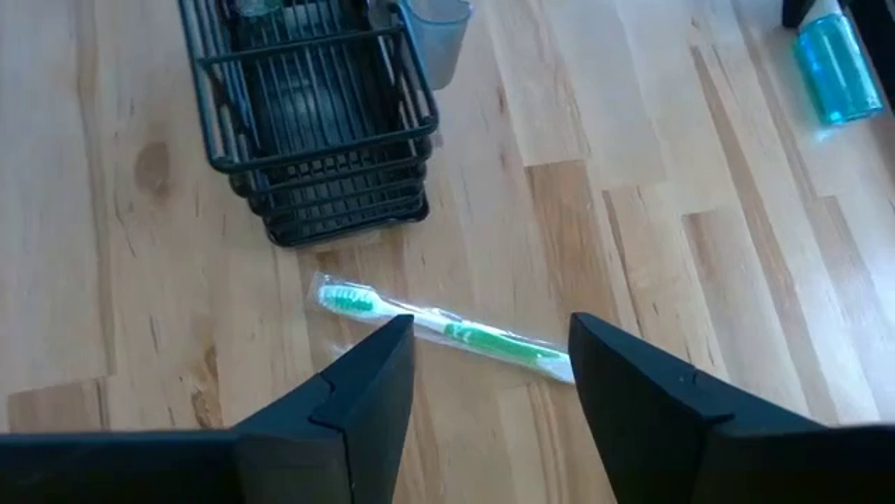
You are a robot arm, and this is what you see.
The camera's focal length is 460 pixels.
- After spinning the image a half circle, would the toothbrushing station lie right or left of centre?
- Right
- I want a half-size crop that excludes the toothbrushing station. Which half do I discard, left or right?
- Left
